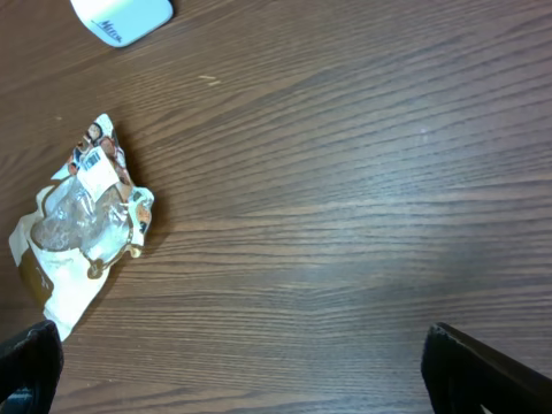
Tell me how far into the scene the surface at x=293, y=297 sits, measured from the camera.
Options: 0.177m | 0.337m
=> 0.337m
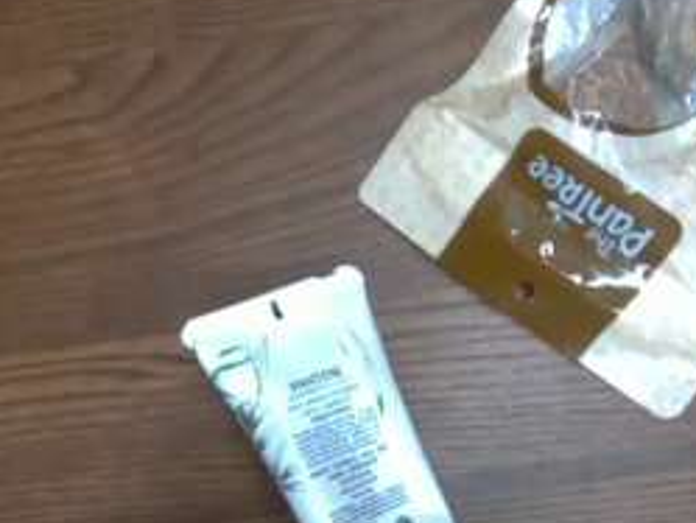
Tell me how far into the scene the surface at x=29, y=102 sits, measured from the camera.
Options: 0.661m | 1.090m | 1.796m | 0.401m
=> 0.401m
